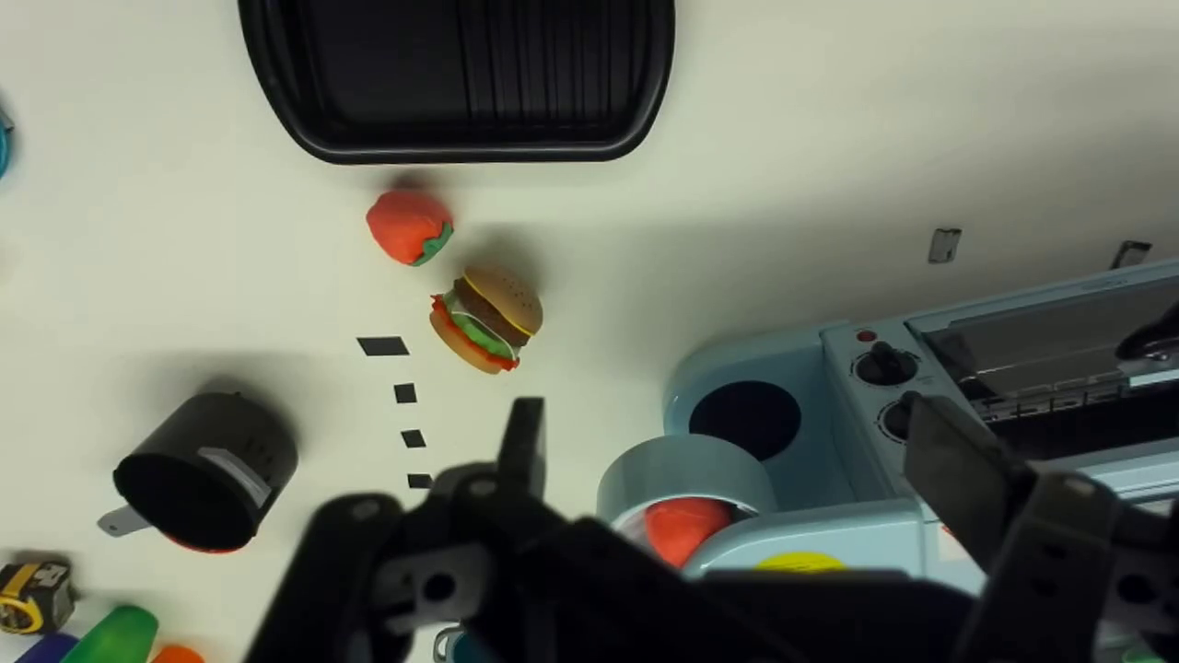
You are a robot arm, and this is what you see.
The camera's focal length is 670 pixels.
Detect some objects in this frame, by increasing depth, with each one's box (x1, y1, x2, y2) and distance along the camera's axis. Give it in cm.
orange plastic object: [645, 497, 732, 568]; 39.3 cm
black baking tray: [239, 0, 674, 164]; 44.8 cm
orange plastic object: [367, 191, 452, 265]; 45.6 cm
toy hamburger: [430, 267, 543, 374]; 46.3 cm
light blue toaster oven: [598, 262, 1179, 592]; 51.6 cm
black metal cup: [99, 393, 298, 552]; 53.3 cm
yellow tape measure: [0, 562, 73, 634]; 68.9 cm

